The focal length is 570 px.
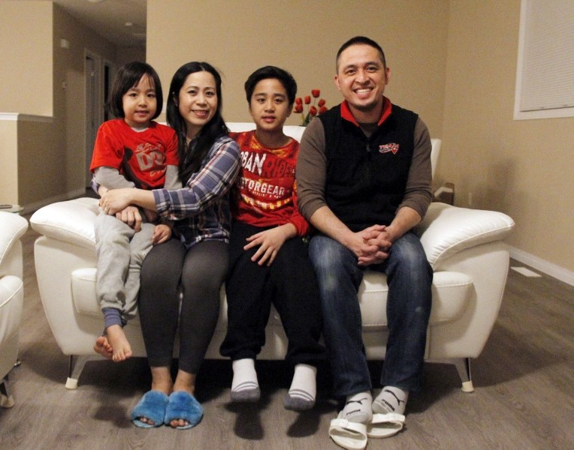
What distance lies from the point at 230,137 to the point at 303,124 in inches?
41.7

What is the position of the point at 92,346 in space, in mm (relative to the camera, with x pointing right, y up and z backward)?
(-590, -368, -1739)

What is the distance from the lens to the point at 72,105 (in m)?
7.64

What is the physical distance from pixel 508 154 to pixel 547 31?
34.3 inches

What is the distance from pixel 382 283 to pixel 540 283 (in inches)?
81.1

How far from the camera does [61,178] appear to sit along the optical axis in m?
7.29

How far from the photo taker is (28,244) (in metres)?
4.16

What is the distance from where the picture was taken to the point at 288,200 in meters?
1.92

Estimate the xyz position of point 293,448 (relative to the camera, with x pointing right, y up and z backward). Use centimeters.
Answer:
(2, -57, -146)

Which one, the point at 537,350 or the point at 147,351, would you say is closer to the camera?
the point at 147,351

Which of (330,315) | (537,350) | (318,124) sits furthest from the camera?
(537,350)

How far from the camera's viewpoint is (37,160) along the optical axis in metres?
6.34

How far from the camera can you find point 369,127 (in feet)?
6.22

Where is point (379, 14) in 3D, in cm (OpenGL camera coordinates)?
(85, 194, -527)

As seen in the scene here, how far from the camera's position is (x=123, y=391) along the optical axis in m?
1.77

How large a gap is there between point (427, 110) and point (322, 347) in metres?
4.30

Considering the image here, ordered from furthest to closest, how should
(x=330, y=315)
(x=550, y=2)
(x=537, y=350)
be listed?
(x=550, y=2)
(x=537, y=350)
(x=330, y=315)

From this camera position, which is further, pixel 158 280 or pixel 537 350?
pixel 537 350

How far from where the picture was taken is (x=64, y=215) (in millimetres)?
1703

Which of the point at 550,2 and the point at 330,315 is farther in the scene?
the point at 550,2

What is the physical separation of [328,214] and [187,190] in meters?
0.44

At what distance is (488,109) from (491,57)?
41 cm

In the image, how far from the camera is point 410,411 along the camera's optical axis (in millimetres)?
1686
